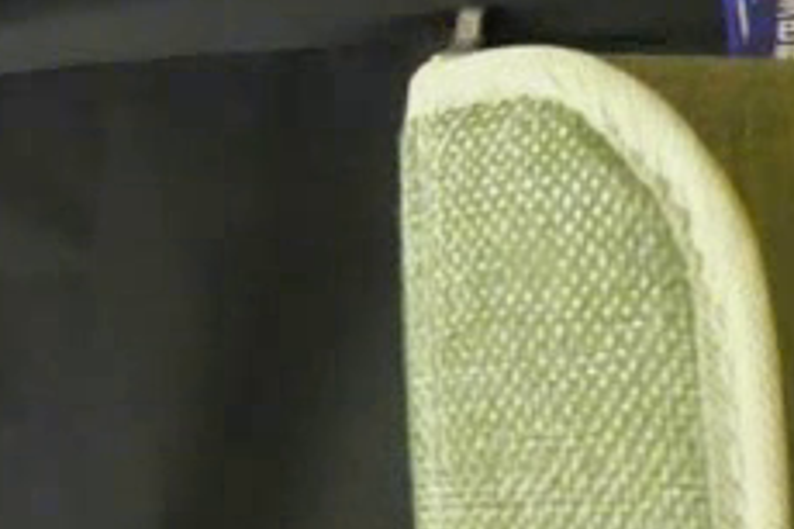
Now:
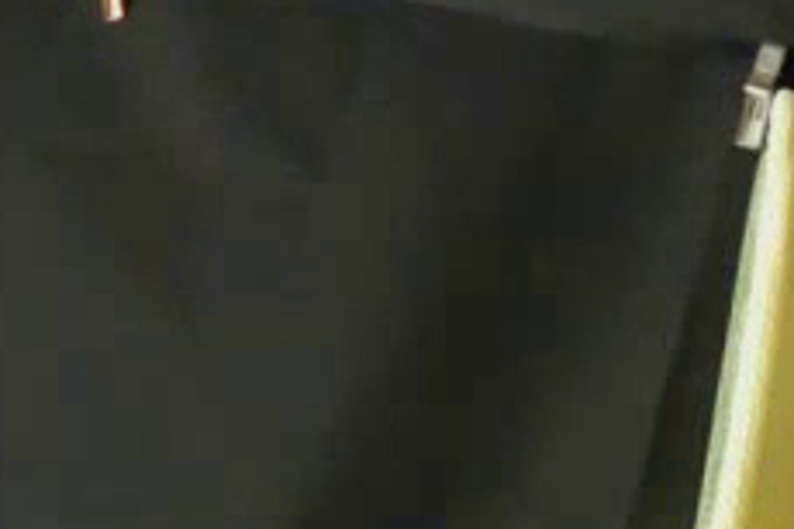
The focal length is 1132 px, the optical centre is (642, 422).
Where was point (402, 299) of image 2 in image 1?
[191, 339]
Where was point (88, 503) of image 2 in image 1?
out of view
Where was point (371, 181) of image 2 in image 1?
[135, 237]
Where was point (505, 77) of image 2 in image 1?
[228, 108]
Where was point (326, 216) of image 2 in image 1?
[105, 279]
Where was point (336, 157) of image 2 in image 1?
[100, 222]
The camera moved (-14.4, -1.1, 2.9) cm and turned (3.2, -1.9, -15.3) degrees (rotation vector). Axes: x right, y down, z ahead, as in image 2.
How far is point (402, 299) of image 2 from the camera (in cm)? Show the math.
In image 1: (191, 339)
Lens distortion: too large to triangulate
Depth by eye: about 100.2 cm
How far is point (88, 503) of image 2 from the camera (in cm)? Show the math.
In image 1: out of view, so can't triangulate
Depth by eye: about 97.8 cm
